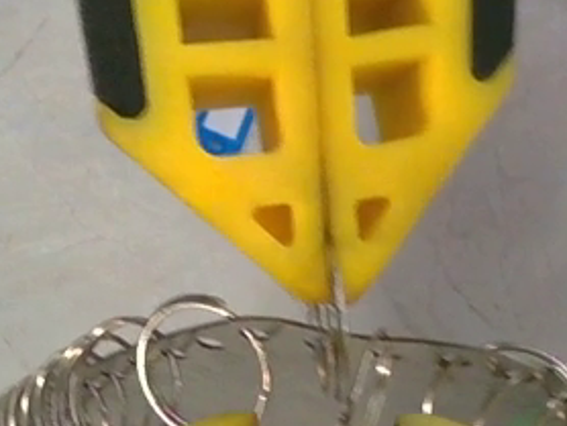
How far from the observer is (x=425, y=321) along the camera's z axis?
12.28 inches

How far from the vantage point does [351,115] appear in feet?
0.311

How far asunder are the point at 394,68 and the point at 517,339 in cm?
24.2

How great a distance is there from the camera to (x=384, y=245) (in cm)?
10.2

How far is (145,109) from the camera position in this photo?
9.1 centimetres

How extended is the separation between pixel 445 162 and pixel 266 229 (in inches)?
0.94

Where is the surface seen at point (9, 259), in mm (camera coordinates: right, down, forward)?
(-97, 16, 291)

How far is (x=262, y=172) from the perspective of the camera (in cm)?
9.5

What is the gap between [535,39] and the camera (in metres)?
0.408

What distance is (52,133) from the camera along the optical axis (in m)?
0.320

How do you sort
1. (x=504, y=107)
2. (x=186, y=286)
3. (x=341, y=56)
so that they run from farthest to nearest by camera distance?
(x=504, y=107)
(x=186, y=286)
(x=341, y=56)

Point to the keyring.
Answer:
[480,382]

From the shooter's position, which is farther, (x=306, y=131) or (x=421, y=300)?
(x=421, y=300)

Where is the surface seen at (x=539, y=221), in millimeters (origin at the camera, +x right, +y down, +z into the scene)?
(112, 3, 348)

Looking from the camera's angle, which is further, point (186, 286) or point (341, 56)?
point (186, 286)

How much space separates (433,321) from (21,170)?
16.8 cm

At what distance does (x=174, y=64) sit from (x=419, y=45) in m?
0.029

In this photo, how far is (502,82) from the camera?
3.80 inches
